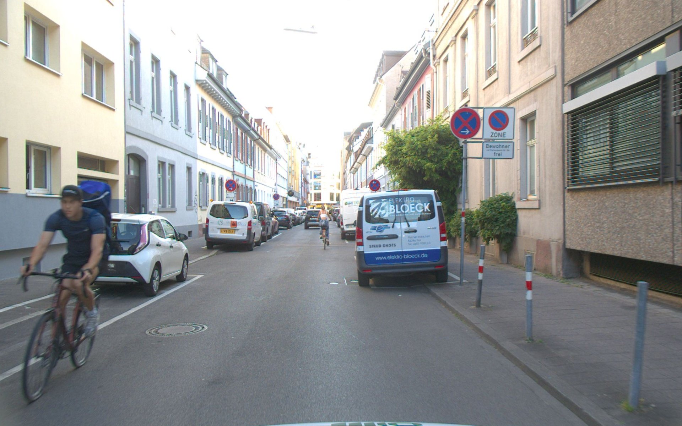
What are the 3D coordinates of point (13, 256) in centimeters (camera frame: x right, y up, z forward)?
(-720, -97, 1240)

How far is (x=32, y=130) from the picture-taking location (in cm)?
1299

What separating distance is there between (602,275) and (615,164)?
2.39 m

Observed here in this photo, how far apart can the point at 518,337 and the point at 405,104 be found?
2954 centimetres

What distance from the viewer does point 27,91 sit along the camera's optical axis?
12.7 m

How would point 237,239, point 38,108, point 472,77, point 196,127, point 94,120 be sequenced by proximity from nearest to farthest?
point 38,108 < point 94,120 < point 472,77 < point 237,239 < point 196,127

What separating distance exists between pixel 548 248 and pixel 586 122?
2.77m

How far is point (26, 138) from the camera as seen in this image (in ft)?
41.6

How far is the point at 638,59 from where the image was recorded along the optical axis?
8.80 m

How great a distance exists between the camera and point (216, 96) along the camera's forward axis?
112 ft

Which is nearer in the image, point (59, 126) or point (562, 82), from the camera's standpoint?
point (562, 82)

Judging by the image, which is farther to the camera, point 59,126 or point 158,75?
point 158,75

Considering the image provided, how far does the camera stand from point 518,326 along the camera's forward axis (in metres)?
7.24

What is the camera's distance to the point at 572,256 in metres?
11.1

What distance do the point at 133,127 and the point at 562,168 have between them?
14599 mm

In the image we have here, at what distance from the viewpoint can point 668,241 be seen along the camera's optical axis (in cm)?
798

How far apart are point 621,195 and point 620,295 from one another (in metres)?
1.52

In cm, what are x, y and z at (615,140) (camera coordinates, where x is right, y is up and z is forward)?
(437, 107, 931)

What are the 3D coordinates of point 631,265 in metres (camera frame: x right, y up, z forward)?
(4.80, -0.89, 9.68)

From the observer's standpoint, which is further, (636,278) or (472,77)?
(472,77)

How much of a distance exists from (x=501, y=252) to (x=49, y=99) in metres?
11.8

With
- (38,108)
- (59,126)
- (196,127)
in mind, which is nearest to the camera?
(38,108)

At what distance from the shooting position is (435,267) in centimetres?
1106
